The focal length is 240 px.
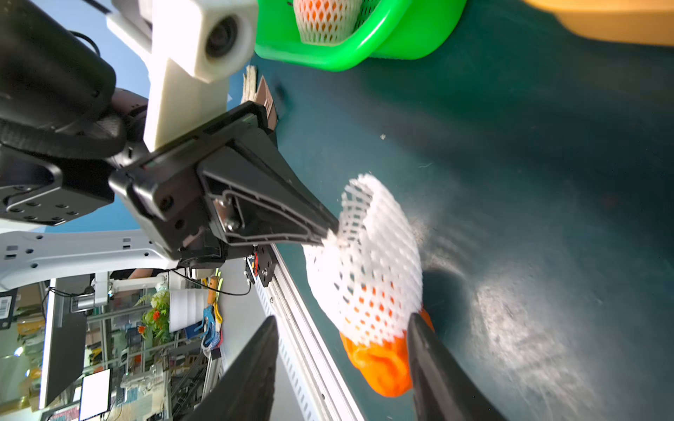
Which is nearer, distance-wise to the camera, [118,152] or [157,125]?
[157,125]

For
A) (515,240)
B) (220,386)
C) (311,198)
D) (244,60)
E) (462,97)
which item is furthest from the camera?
(462,97)

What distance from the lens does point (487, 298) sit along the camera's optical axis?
17.1cm

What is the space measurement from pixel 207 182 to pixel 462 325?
205 mm

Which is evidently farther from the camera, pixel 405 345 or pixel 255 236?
pixel 255 236

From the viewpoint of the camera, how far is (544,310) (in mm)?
147

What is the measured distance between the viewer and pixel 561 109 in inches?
5.64

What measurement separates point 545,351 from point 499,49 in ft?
0.623

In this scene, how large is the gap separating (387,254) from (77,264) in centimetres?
46.0

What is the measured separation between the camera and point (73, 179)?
0.530 feet

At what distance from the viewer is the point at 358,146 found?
279 millimetres

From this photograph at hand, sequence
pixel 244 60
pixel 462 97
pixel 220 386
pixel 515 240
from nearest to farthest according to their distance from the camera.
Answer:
1. pixel 220 386
2. pixel 244 60
3. pixel 515 240
4. pixel 462 97

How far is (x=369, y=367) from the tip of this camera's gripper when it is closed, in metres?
0.051

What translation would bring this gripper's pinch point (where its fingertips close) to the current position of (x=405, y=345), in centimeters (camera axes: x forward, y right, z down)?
(3.1, 3.6, 2.3)

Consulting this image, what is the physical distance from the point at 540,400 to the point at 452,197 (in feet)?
0.430

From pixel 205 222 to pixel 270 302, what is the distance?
0.356 m

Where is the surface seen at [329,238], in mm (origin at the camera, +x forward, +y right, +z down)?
(129, -4, 20)

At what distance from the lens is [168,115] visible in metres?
0.117

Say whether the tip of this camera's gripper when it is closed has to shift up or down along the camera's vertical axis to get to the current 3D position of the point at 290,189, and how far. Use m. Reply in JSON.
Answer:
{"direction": "up", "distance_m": 0.056}

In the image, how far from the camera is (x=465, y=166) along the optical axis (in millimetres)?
185

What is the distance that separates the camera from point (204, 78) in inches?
4.02

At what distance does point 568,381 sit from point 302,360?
0.320m

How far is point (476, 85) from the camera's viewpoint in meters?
0.181

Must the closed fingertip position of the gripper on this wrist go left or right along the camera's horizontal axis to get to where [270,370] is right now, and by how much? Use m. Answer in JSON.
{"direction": "left", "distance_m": 0.025}

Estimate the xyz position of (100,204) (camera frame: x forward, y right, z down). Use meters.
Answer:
(0.181, -0.181, 0.004)

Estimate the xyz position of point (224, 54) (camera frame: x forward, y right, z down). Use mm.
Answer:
(104, -50, -59)

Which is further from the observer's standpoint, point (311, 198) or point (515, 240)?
point (515, 240)
